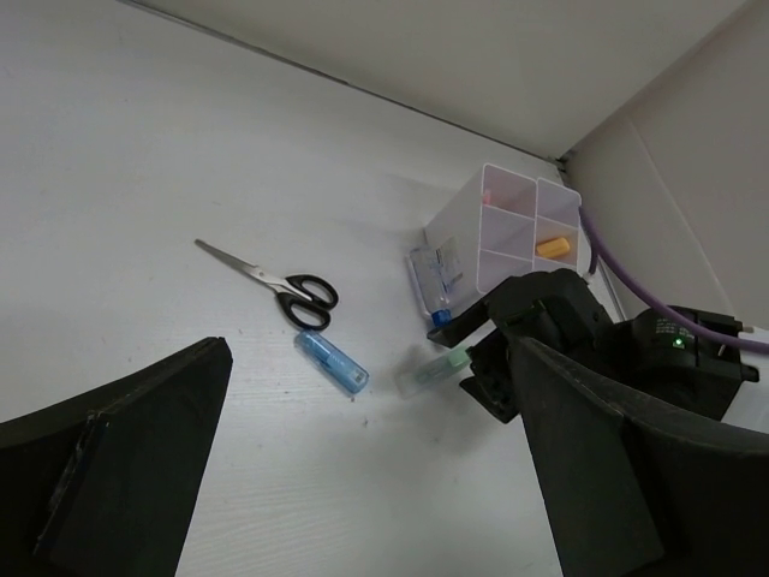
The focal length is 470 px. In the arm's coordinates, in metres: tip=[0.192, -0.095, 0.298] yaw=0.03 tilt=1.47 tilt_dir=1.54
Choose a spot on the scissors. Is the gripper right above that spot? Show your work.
Scissors: at (292, 293)
Going straight down, the gripper lands at: (190, 492)
Error right in the image ≈ 0.060 m
Error up in the image ≈ 0.199 m
Image right, in the arm's axes = (cos(yaw), sin(yaw)) = (cos(0.03), sin(0.03)) = (1.000, 0.030)
Image up, in the arm's axes = (-sin(yaw), cos(yaw)) = (-0.030, 1.000)
Move = error right × image right + error up × image up = 0.060 × (1.000, 0.030) + 0.199 × (-0.030, 1.000) = (0.054, 0.201) m
Target = tip + move = (0.192, -0.095) + (0.054, 0.201) = (0.246, 0.106) m
Distance to move = √(0.054² + 0.201²) = 0.208 m
Lined up (within 0.02 m)? 0.208 ≥ 0.02, so no
